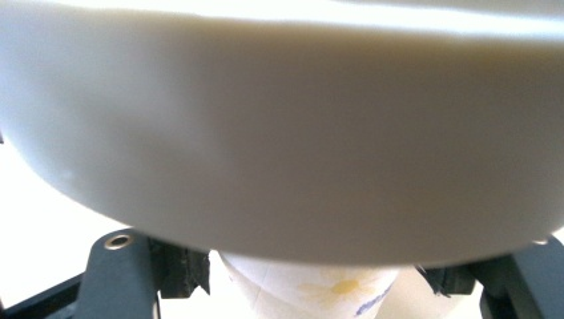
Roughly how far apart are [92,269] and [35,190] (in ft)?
0.892

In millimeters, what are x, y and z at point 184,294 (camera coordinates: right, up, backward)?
(-28, -39, -83)

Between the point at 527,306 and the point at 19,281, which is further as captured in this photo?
the point at 19,281

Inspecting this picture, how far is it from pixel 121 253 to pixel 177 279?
20mm

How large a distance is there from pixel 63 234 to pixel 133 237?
0.683 feet

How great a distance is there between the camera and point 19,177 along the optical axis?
27.5 cm

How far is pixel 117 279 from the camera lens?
0.197 feet

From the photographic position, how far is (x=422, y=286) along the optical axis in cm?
21.9

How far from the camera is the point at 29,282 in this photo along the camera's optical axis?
192 mm

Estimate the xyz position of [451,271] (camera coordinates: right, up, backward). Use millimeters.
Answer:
(49, -32, -83)

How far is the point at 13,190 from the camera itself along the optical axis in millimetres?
260

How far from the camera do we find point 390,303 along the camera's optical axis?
206 millimetres

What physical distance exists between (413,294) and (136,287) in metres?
0.213

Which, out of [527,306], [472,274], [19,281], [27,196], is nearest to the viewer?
[527,306]

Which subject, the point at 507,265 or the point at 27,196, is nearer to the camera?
the point at 507,265

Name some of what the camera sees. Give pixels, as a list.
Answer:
- flower-printed paper cup (313, 294)

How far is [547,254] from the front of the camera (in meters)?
0.065

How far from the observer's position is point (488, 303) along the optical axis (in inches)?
2.81
